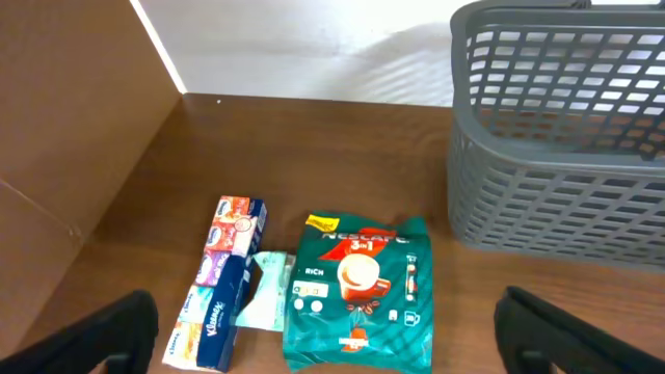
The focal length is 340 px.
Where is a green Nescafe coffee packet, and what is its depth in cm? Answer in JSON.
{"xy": [358, 321], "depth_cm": 43.9}
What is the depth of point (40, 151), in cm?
51.4
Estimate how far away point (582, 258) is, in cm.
50.3
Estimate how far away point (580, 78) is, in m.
0.524
